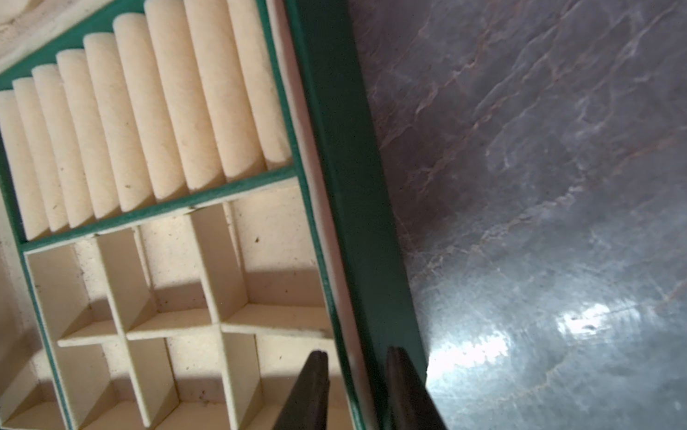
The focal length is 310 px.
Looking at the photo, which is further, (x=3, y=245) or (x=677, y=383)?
(x=3, y=245)

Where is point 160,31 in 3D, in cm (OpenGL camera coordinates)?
(-6.3, 5.9, -10.5)

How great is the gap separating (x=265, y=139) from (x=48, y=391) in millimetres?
199

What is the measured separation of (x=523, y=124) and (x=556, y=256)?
0.166 feet

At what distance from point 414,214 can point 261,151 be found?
73 mm

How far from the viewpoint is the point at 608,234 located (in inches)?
4.55

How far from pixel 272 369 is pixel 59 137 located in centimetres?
12.6

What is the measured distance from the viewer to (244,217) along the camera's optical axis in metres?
0.12

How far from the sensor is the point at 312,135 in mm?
88

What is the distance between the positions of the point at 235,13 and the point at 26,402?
225 mm

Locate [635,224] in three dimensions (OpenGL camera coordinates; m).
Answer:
(0.108, -0.003, -0.112)

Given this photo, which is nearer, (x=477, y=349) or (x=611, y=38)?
(x=611, y=38)

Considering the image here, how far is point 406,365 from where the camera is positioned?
0.09 m

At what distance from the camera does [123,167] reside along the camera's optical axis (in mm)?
121

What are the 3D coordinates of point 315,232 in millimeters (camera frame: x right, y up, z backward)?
(-8, -4, -90)

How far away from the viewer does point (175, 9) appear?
10.3cm

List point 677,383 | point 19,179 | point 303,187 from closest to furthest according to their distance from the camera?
point 303,187
point 677,383
point 19,179

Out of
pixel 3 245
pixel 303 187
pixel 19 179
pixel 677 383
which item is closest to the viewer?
pixel 303 187

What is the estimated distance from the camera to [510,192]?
0.12 m

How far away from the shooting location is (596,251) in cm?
11.8

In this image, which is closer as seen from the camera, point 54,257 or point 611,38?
point 611,38

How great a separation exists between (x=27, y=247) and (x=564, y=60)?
9.31 inches

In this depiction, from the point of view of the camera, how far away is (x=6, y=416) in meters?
0.18
